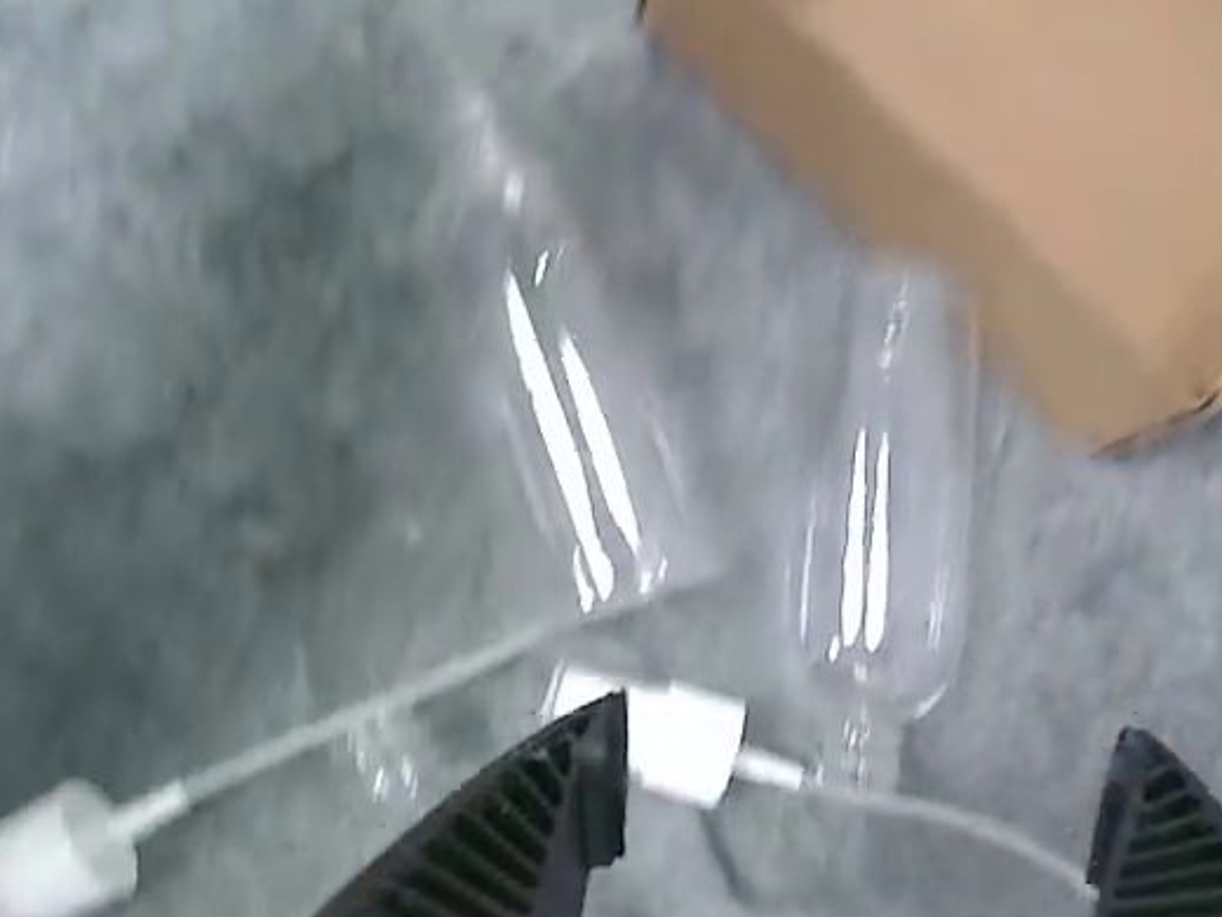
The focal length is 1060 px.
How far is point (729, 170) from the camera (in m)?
0.254
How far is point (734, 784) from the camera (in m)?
0.238
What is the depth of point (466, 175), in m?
0.242
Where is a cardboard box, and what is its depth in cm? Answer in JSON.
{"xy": [1150, 177], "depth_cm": 27.4}
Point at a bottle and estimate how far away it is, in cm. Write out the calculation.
Position in the image: (877, 551)
Opposite edges: (867, 786), (893, 262)
Size in the image = sqrt((893 - 867)^2 + (786 - 262)^2) = 525 px
True size ≈ 12.3 cm
Depth = focal length * true size / size in the image = 1060 * 12.3 / 525 = 24.8 cm
